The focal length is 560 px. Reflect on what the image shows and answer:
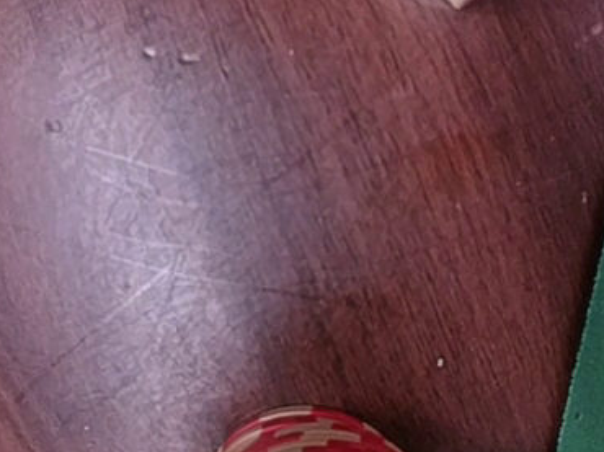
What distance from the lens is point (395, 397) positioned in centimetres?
10.2

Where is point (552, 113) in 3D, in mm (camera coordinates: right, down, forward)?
(46, -21, 93)

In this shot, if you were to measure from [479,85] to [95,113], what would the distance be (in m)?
0.071

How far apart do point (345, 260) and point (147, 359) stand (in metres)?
0.043

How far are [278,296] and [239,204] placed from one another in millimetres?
18

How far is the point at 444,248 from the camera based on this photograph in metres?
0.098

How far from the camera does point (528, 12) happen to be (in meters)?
0.091

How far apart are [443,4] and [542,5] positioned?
19 millimetres

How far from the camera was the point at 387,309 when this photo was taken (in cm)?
10.0

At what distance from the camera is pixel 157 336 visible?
10.3cm

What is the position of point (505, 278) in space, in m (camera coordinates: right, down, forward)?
(0.037, 0.010, 0.097)

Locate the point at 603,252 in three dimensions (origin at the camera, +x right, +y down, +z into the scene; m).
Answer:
(0.057, 0.005, 0.094)

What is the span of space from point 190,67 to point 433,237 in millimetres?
54

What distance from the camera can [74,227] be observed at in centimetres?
10.2

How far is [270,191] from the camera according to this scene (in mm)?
98

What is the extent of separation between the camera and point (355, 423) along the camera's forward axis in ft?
0.321

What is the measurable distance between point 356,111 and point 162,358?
0.194ft

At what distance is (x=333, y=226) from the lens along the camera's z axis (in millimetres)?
98
